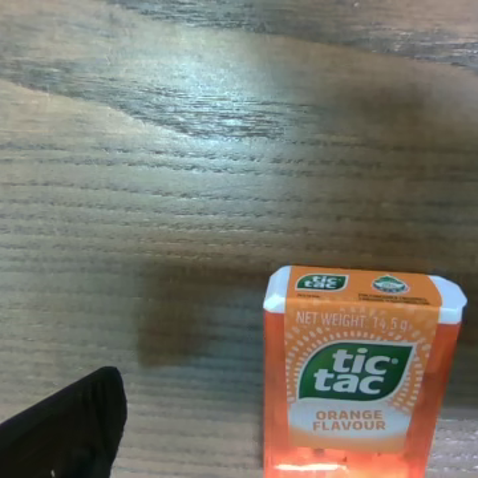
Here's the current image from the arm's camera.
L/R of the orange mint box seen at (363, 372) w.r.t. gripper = Right
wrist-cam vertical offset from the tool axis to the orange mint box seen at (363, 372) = 11mm up
